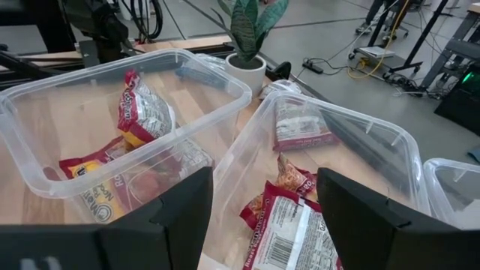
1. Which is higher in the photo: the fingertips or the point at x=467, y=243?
the fingertips
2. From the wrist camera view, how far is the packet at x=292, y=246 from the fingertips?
18.8 centimetres
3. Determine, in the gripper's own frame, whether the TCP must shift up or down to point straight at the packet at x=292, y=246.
down
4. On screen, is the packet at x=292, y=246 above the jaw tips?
no
